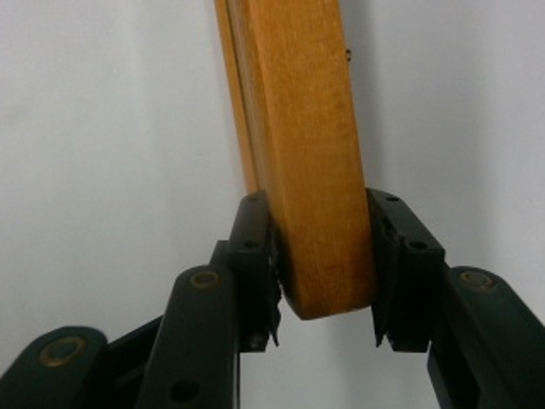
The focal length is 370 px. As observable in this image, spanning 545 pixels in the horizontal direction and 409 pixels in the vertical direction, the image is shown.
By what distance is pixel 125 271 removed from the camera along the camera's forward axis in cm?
20.1

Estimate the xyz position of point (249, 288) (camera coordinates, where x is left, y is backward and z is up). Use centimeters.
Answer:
(0.5, -7.8, -1.8)

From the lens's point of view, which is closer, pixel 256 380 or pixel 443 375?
pixel 443 375

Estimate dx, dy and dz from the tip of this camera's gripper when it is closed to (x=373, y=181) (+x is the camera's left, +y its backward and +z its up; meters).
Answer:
(-0.044, -0.091, 0.019)

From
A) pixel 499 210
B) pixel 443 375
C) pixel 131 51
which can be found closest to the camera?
pixel 443 375

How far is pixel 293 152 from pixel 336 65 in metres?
0.022

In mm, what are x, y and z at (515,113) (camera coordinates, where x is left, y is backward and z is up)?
(-137, -204, 52)

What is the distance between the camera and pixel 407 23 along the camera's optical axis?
0.196 metres

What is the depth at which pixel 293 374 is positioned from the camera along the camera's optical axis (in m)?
0.213

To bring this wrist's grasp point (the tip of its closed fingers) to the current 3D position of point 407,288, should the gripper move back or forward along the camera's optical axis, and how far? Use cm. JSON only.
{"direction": "back", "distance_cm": 3.6}

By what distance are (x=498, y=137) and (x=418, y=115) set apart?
4.9 centimetres

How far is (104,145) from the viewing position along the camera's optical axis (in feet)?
0.636

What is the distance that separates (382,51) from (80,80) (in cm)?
15.8

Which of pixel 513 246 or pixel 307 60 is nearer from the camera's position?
pixel 307 60

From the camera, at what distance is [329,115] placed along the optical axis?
85 mm

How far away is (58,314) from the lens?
0.202 metres

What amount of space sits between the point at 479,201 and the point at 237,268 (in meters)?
0.182

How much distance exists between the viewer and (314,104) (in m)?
0.085

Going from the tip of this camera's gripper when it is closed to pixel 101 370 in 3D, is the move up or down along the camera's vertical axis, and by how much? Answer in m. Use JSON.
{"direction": "down", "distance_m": 0.019}

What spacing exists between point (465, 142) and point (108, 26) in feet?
0.656

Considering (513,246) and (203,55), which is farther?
(513,246)

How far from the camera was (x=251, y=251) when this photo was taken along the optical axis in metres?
0.077

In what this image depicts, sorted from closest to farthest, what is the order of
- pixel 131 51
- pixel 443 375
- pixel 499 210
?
pixel 443 375
pixel 131 51
pixel 499 210

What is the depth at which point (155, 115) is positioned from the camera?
0.635ft

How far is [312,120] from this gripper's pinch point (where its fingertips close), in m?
0.037

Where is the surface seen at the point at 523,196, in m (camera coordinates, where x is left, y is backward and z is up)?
(-0.146, -0.210, 0.004)

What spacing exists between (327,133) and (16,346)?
0.213m
